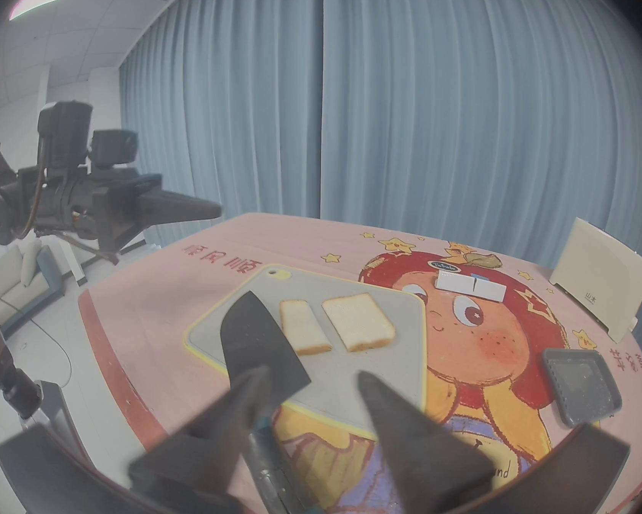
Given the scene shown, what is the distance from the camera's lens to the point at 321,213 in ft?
3.475

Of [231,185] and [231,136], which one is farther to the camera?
[231,185]

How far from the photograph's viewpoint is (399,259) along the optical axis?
0.376 meters

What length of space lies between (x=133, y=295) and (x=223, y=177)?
1277 mm

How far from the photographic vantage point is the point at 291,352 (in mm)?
173

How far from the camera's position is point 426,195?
33.85 inches

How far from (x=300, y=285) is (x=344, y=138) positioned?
2.896 ft

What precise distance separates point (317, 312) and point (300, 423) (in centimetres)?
12.7

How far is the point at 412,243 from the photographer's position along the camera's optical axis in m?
0.448

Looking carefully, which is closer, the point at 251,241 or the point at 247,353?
the point at 247,353

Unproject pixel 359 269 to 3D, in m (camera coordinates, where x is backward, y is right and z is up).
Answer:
(-0.338, 0.067, -0.021)

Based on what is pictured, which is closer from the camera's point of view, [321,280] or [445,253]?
[321,280]

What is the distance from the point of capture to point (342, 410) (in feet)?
0.434

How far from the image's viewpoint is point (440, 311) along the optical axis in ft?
0.786

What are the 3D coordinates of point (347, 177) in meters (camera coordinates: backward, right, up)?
(-0.980, 0.136, 0.411)

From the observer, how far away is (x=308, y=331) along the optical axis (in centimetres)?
19.7

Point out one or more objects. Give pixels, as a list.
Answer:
- dark tray (580, 384)

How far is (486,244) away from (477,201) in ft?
0.726
